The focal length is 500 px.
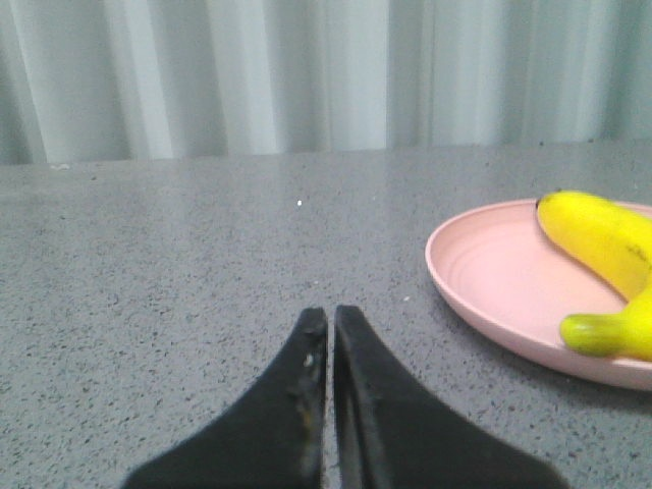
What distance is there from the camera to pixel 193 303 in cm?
32.3

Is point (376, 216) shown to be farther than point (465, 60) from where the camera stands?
No

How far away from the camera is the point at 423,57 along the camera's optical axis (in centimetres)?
65.2

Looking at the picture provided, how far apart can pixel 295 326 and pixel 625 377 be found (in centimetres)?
16.7

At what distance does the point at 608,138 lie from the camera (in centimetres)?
66.7

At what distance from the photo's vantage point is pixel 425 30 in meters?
0.638

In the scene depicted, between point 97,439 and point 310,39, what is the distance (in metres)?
0.551

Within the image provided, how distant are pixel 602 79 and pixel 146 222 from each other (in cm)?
56.8

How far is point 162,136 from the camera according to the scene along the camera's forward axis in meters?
0.681

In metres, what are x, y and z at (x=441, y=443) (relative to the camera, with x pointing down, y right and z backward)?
(0.026, 0.014, -0.060)

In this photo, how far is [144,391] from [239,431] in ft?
0.677

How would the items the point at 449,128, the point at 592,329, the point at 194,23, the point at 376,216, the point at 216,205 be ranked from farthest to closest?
the point at 449,128 > the point at 194,23 > the point at 216,205 > the point at 376,216 > the point at 592,329

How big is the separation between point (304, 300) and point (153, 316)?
0.306ft

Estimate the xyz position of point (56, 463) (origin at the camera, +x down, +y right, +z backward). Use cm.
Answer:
(9.8, -11.1, -20.9)

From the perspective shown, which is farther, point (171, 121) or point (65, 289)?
point (171, 121)

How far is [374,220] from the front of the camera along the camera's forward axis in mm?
442

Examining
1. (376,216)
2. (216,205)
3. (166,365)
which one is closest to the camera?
(166,365)

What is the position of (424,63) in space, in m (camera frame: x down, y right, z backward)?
(-0.208, 0.127, -0.654)

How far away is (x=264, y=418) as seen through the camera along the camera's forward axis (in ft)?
0.222

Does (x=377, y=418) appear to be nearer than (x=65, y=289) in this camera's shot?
Yes

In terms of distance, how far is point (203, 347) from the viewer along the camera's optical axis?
0.278 metres

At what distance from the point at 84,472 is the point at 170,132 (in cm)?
53.3

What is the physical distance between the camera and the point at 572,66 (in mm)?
641
